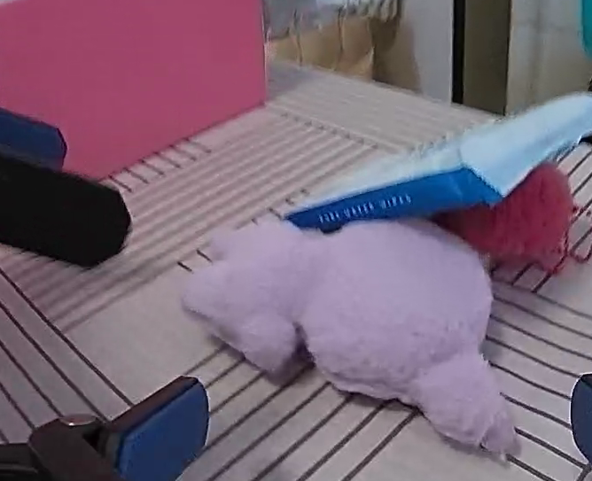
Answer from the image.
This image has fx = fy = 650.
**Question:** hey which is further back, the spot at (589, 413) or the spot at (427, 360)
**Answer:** The spot at (427, 360).

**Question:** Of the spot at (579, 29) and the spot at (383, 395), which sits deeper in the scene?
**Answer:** The spot at (579, 29).

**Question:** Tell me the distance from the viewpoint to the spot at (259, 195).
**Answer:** About 318 mm.

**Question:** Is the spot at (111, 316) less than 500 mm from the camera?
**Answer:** Yep.

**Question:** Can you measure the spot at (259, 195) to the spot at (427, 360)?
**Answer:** About 154 mm.

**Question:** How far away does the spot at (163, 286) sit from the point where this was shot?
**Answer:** About 264 mm.

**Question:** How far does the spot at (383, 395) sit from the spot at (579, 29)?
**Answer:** About 959 mm.

